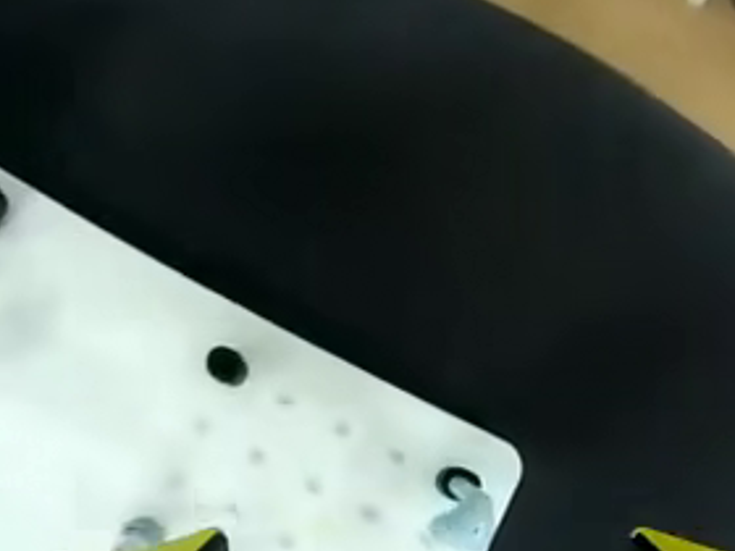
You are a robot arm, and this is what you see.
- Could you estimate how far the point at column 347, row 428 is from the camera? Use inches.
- 6.8 inches.
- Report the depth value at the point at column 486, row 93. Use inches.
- 8.9 inches.
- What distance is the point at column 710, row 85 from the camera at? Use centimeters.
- 124.5 centimeters.
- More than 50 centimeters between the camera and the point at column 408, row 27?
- No.
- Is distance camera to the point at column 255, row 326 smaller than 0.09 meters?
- No.
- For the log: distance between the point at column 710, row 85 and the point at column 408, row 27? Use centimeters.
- 141.2 centimeters.
